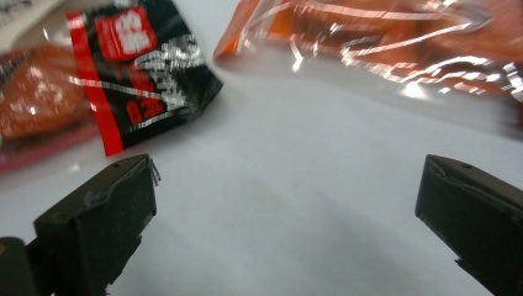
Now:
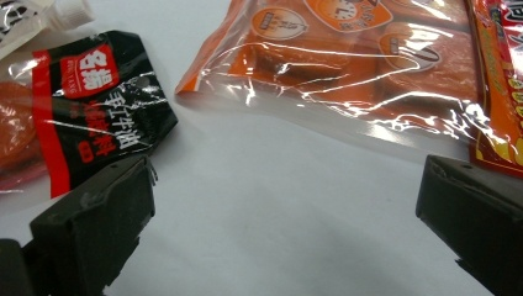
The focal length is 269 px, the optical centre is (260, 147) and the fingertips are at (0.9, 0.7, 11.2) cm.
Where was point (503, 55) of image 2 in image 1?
out of view
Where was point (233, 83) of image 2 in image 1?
[274, 45]
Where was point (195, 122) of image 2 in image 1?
[237, 86]
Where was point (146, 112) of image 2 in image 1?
[187, 75]
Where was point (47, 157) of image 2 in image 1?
[97, 117]
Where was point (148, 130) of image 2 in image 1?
[192, 91]
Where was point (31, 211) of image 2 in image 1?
[86, 171]
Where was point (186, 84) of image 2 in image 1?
[226, 47]
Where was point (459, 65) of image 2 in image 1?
[510, 25]
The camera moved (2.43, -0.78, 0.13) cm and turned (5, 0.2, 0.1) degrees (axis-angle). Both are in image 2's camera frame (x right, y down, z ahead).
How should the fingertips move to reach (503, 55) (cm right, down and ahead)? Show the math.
Same point in image 1: out of view, so can't triangulate
Depth: about 16.8 cm
Right of the camera = (x - centre x) * depth / focal length = (503 - 260) * 16.8 / 269 = 15.2 cm
Down from the camera = (y - centre y) * depth / focal length = (55 - 147) * 16.8 / 269 = -5.7 cm
Offset = (right, down, depth) - fingertips = (15.2, -5.7, 16.8) - (0.9, 0.7, 11.2) = (14.3, -6.4, 5.6) cm
If I closed now, would that point be between the fingertips? no
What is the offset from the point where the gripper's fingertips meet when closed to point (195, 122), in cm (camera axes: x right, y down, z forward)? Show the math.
Same point in image 1: (237, 86)
Lens distortion: small
Corrected for the turn = (237, 86) rotated by (-5, -0.2, -0.1) degrees = (236, 110)
Shift in x = 236 - 195 = 41 px
Pixels from centre = 236 - 260 = -24 px
Depth = (focal length * move right - pixels from centre * move ahead) / shift = (269 * 2.43 - (-24) * 0.13) / 41 = (653.67 - (-3.12)) / 41 = 656.79 / 41 = 16.0 cm
Right of the camera = (x - centre x) * depth / focal length = (195 - 260) * 16.0 / 269 = -3.9 cm
Down from the camera = (y - centre y) * depth / focal length = (122 - 147) * 16.0 / 269 = -1.5 cm
Offset = (right, down, depth) - fingertips = (-3.9, -1.5, 16.0) - (0.9, 0.7, 11.2) = (-4.8, -2.2, 4.8) cm
If I closed now, would that point be between the fingertips? no
